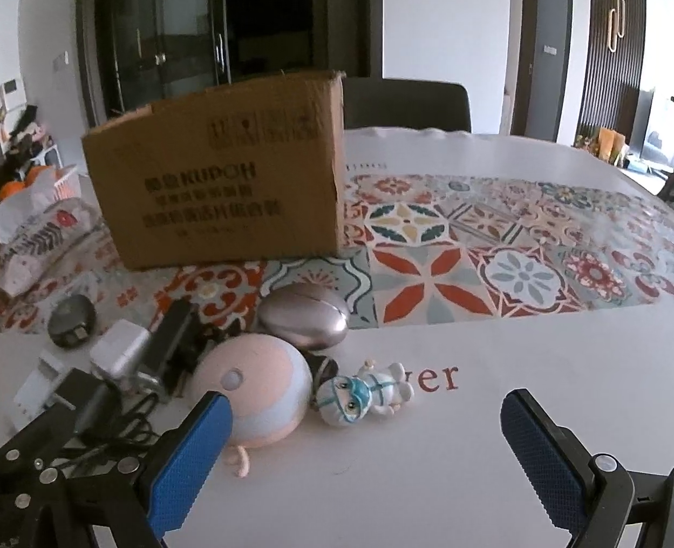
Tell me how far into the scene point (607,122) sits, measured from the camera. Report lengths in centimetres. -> Roughly 187.7 centimetres.
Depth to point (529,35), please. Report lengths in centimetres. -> About 243.1 centimetres.
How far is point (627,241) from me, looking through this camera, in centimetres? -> 30.8 centimetres.
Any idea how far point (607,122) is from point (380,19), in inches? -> Around 86.5 inches, point to point.
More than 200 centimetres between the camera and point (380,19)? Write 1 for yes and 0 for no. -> 0
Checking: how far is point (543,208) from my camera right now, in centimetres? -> Close to 36.7 centimetres.
